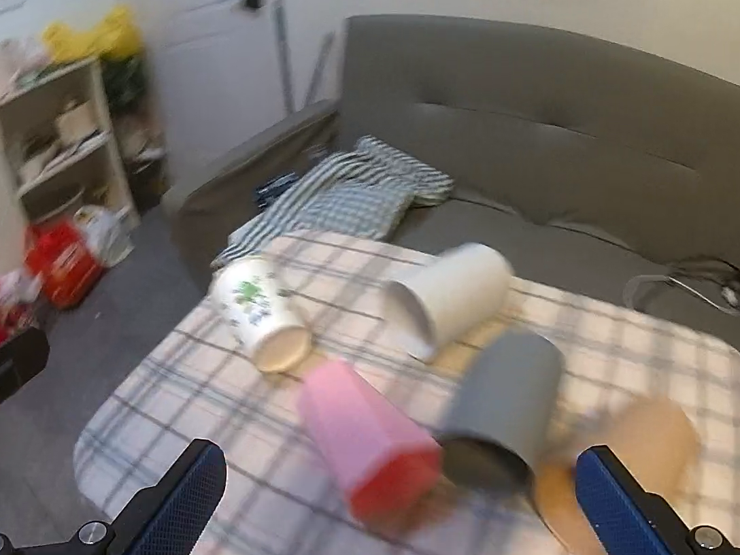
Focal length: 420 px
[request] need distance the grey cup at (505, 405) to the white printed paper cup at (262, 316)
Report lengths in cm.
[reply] 19.1 cm.
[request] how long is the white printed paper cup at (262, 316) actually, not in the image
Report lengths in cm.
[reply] 10.5 cm.
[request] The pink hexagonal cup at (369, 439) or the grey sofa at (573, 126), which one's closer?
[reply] The pink hexagonal cup.
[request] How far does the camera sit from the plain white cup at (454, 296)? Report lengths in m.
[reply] 0.324 m.
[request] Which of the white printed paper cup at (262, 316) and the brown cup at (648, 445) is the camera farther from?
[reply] The white printed paper cup.
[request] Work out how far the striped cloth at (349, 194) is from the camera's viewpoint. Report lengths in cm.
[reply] 86.8 cm.
